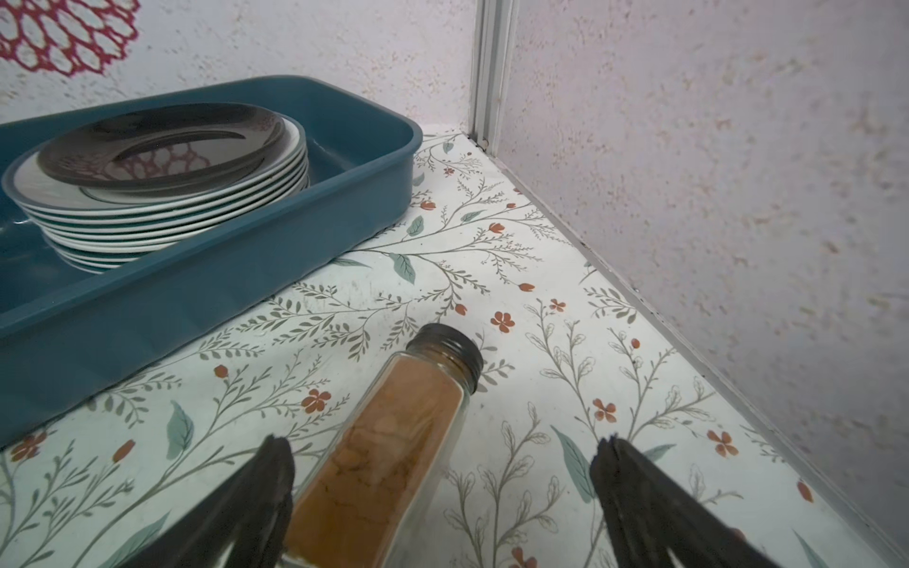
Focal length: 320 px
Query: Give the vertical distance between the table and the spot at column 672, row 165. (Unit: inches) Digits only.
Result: 2.5
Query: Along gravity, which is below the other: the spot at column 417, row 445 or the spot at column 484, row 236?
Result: spot at column 484, row 236
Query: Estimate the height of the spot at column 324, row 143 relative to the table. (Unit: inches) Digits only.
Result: 0.7
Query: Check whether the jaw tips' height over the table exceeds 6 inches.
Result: no
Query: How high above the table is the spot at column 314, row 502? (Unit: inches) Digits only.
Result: 1.6
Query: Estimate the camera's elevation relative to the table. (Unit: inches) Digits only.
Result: 7.0
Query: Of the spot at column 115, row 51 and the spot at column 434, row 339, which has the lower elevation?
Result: spot at column 434, row 339
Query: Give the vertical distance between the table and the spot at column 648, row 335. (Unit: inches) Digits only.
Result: 0.0
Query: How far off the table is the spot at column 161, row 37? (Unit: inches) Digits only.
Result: 4.1
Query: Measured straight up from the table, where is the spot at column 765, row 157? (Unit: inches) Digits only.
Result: 3.7
